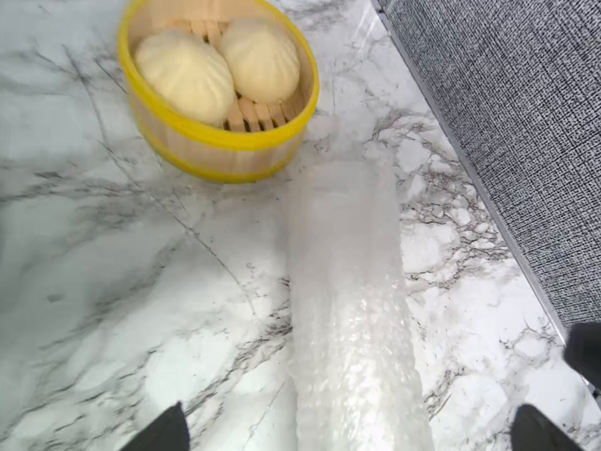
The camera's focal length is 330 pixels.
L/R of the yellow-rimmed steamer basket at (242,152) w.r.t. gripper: left
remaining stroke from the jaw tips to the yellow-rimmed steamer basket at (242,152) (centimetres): 19.5
